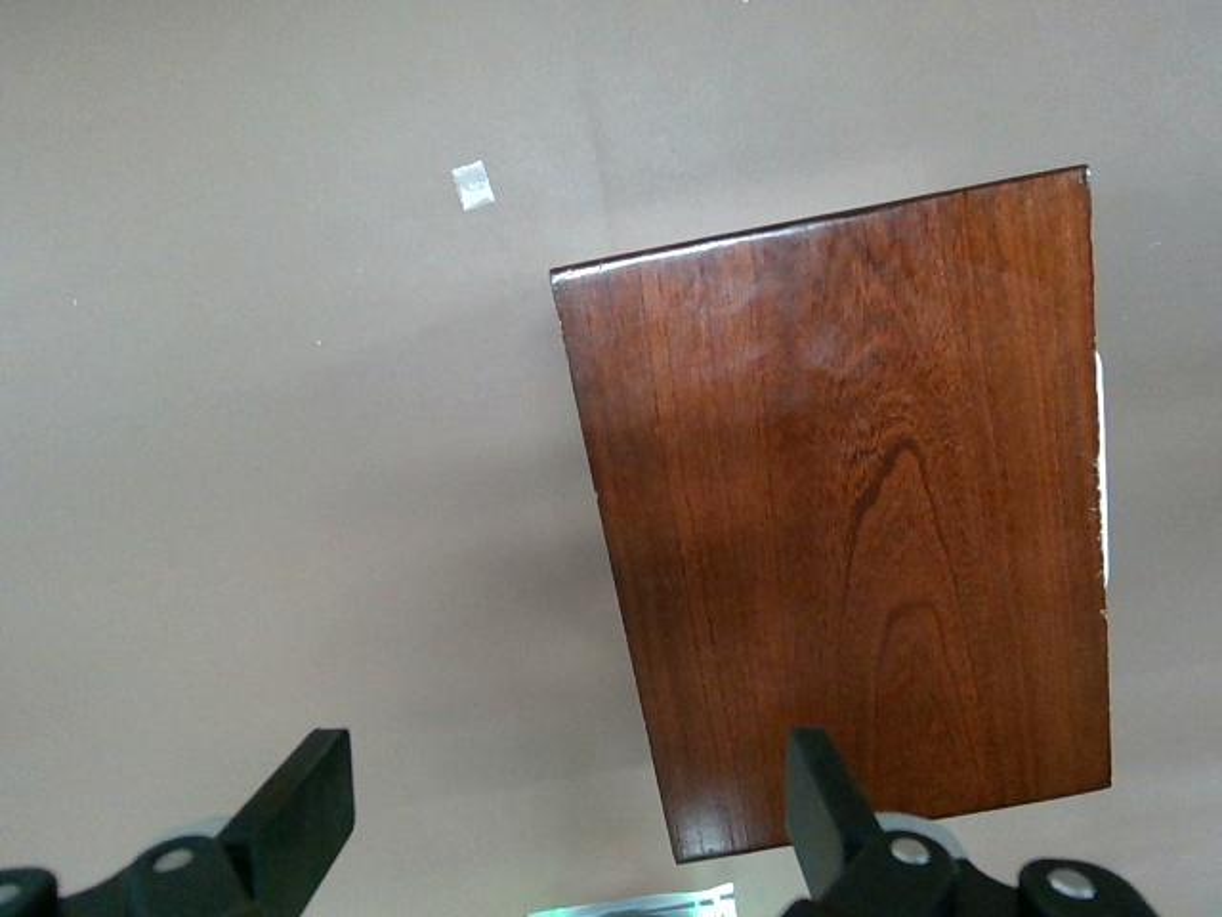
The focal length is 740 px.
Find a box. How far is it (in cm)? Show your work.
Location: (860, 518)
Edge pixels: (611, 571), (1102, 475)
Span in the image = sqrt((1102 - 611)^2 + (571 - 475)^2) = 500 px
Real span ≈ 25.4 cm
Distance = focal length * real span / span in the image = 740 * 25.4 / 500 = 37.6 cm
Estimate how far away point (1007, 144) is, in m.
0.529
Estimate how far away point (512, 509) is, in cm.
59.2
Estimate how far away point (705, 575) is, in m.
0.383
